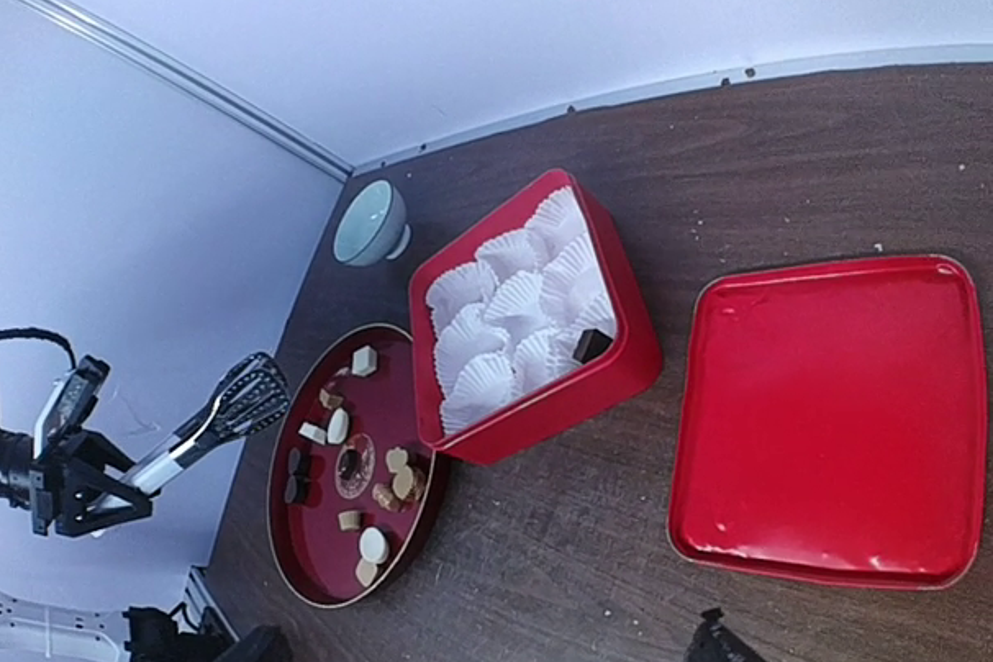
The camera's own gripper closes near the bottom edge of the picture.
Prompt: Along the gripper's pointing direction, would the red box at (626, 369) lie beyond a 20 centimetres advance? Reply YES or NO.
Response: YES

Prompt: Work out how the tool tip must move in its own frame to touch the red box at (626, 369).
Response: 9.3 centimetres right / 5.7 centimetres down / 25.3 centimetres forward

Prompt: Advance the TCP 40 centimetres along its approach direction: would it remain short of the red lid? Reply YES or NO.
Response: NO

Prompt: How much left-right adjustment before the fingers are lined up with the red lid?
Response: 19.7 centimetres right

